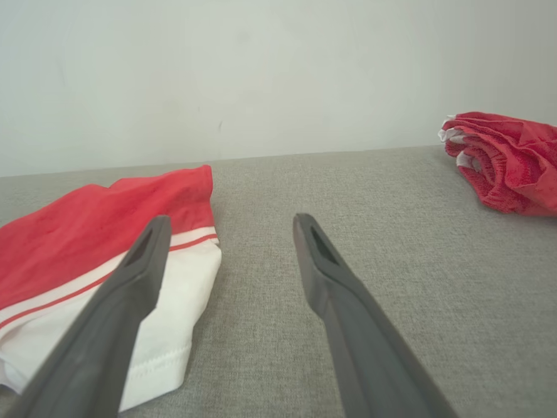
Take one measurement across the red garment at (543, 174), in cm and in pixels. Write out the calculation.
Physical size ≈ 6.8 cm
Opposite edges: (536, 214), (553, 126)
Apparent size = √((553 - 536)² + (214 - 126)²) = 90 px
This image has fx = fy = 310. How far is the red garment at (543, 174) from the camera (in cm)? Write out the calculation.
Distance = focal length × physical size / apparent size = 310 × 6.8 / 90 = 23.4 cm
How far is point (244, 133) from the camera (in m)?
0.556
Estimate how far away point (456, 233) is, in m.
0.231
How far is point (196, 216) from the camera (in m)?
0.238
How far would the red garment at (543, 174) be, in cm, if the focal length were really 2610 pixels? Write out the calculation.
Distance = focal length × physical size / apparent size = 2610 × 6.8 / 90 = 197.2 cm
